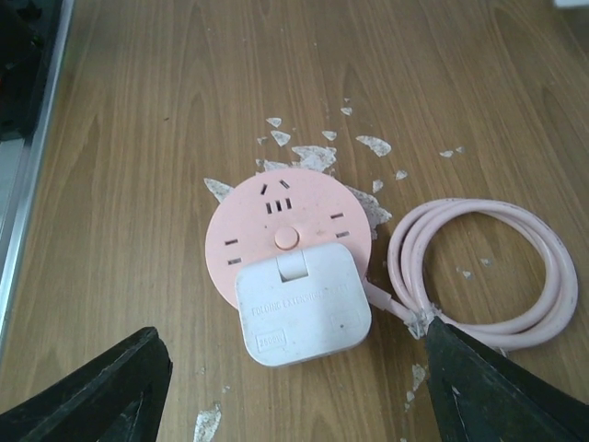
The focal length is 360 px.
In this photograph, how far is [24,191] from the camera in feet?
0.940

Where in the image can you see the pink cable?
(555, 268)

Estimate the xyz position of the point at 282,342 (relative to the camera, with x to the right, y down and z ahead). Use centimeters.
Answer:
(-0.7, 5.8, 17.5)

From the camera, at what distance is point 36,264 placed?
257 mm

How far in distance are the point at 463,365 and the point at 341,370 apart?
14.6 cm

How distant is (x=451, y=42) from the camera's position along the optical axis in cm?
30.9

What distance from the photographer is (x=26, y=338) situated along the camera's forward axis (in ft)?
0.773

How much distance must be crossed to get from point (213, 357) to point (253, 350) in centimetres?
5.7

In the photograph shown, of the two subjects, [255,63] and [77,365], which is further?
[255,63]

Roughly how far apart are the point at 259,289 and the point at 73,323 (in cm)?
14.2

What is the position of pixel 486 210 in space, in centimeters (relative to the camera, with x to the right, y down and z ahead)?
(12.1, -0.8, 22.8)

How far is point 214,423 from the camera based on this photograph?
0.669ft

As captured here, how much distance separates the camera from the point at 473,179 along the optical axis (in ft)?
0.829

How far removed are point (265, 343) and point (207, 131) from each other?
0.614 feet

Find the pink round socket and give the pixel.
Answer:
(276, 221)

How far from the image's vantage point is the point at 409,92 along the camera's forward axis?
0.290m

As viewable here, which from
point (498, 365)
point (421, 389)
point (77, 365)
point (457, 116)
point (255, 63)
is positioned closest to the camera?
point (498, 365)

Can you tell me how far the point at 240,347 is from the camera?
0.220 metres

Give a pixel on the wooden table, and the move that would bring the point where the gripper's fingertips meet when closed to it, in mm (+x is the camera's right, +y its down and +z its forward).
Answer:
(138,138), offset (-131, -102, 201)

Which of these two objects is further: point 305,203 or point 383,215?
point 383,215

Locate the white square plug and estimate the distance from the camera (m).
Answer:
(299, 308), 0.181 m
